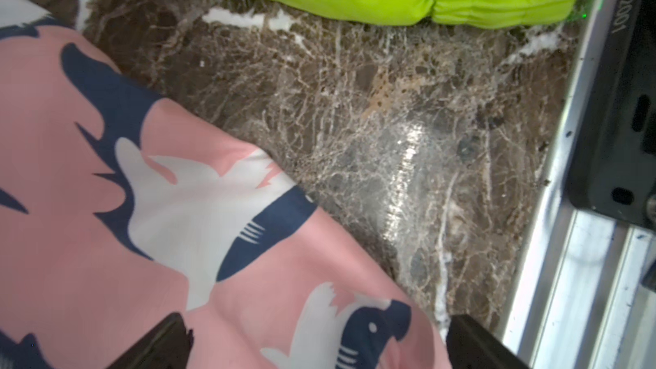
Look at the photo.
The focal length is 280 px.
[INFO] end effector line-up move for the fabric @ x=109, y=216: left: 89 millimeters, up: 19 millimeters
[INFO] forward gap from the gripper tips along the approach axis to the fabric @ x=109, y=216: 34 millimeters
